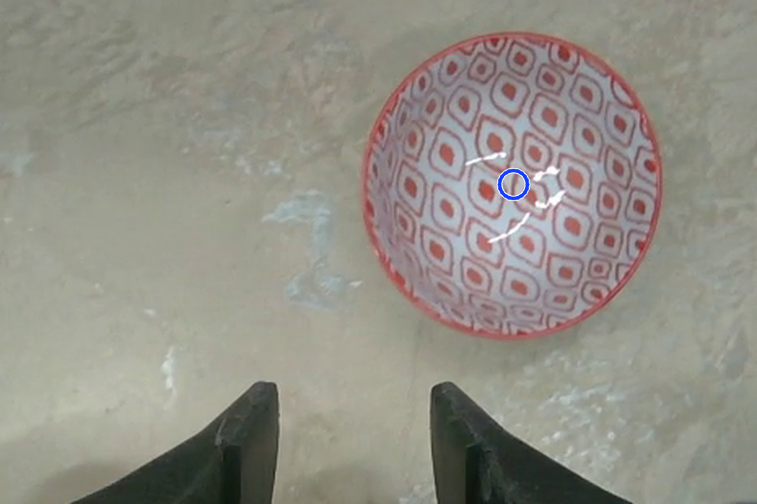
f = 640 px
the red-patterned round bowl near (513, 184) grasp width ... 117 millimeters
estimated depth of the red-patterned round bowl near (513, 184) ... 294 millimeters
